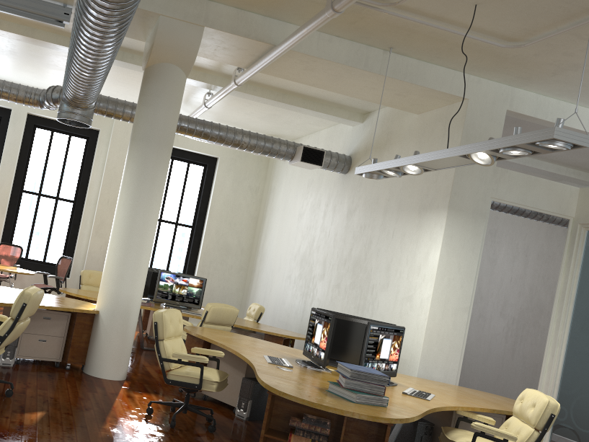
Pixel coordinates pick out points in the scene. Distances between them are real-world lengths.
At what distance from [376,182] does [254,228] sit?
5117mm

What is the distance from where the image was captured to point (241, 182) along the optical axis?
14605 mm

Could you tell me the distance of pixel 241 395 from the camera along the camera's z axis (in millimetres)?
6742

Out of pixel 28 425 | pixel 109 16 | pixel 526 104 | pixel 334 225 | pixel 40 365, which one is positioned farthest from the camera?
pixel 334 225

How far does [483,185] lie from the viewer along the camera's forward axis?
855 centimetres

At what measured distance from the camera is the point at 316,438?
4618mm

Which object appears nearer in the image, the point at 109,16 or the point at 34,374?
the point at 109,16

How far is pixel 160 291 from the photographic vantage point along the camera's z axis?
9.88m

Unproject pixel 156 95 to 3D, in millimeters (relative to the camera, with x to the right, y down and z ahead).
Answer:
(-1585, -1456, 7274)

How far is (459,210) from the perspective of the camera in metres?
8.41

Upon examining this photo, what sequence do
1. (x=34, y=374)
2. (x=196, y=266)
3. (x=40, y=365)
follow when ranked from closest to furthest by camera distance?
(x=34, y=374) < (x=40, y=365) < (x=196, y=266)

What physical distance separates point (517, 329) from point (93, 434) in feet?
34.8

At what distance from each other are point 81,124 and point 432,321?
548cm

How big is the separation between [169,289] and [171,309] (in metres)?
3.95

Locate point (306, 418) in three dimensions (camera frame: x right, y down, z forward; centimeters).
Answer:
(8, 141, 464)

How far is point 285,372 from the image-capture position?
218 inches

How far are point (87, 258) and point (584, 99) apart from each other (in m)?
9.16

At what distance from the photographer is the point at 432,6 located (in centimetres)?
675

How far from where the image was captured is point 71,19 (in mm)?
7549

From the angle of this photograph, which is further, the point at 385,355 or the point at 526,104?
the point at 526,104

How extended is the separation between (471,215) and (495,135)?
3.43 ft

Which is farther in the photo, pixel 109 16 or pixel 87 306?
pixel 87 306

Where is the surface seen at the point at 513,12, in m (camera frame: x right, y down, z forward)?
(2.03, -1.98, 6.70)
